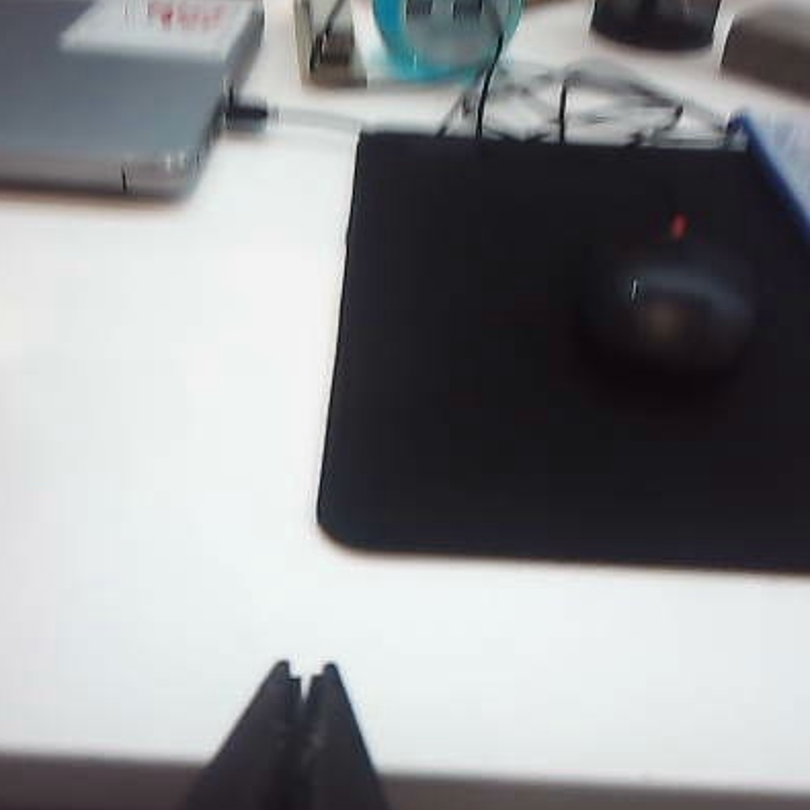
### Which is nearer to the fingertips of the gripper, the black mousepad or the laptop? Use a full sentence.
For the black mousepad versus the laptop, the item nearer the tool tip is the black mousepad.

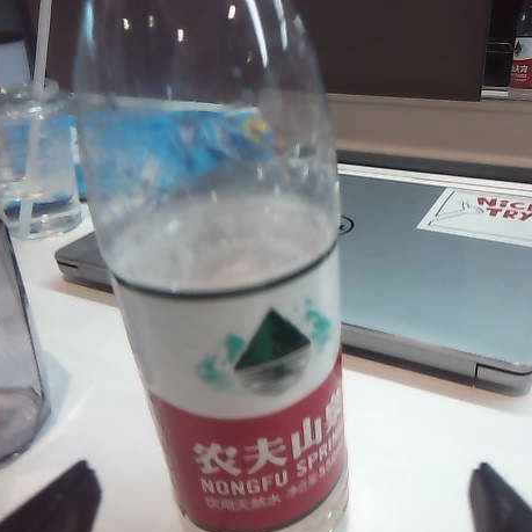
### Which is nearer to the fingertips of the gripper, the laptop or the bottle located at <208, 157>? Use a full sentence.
For the laptop versus the bottle located at <208, 157>, the item nearer the tool tip is the bottle.

